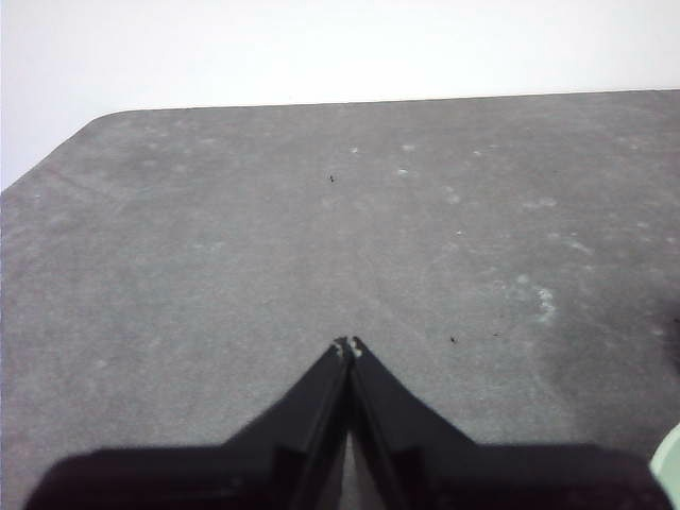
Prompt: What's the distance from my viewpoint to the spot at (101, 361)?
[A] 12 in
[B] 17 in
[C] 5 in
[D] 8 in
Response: [A] 12 in

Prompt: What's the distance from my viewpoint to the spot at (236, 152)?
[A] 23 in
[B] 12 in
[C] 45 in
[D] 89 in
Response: [A] 23 in

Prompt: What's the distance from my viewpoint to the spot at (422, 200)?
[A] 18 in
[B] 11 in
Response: [A] 18 in

